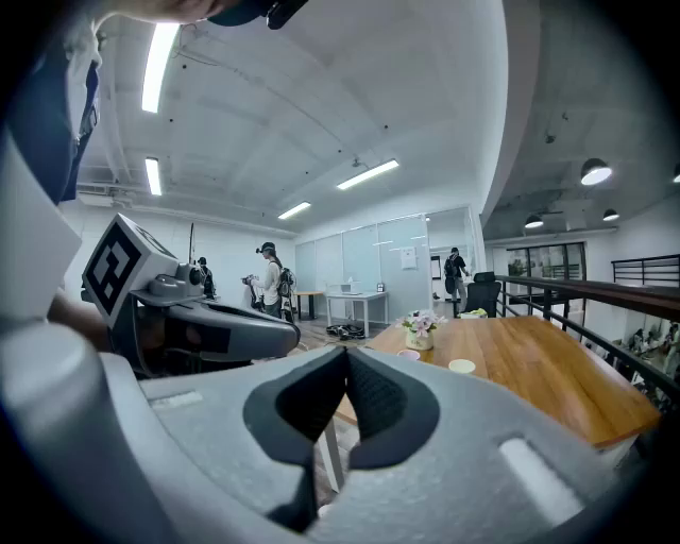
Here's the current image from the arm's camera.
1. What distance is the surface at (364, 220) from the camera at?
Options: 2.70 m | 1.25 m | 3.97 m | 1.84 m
3.97 m
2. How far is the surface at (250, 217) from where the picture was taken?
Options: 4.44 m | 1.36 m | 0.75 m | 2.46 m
4.44 m
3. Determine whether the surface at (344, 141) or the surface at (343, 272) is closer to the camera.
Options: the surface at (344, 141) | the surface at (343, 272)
the surface at (344, 141)
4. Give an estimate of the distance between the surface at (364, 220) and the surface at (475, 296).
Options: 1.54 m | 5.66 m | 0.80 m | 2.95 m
2.95 m
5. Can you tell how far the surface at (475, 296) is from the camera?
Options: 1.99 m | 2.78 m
1.99 m
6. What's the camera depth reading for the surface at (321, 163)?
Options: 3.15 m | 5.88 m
3.15 m
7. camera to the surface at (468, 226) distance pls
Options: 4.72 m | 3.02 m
3.02 m
